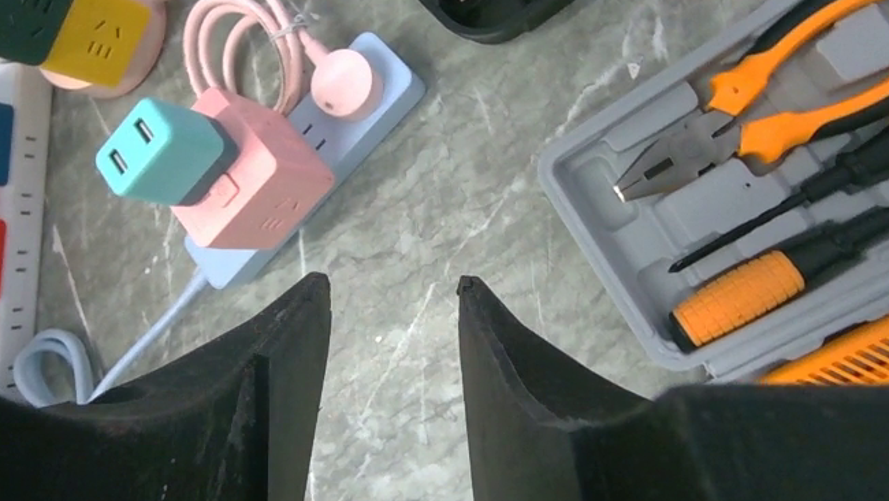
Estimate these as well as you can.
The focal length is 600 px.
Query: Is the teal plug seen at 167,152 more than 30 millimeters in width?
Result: Yes.
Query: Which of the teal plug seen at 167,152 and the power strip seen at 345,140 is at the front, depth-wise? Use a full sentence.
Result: Of the teal plug seen at 167,152 and the power strip seen at 345,140, the camera is closer to the teal plug.
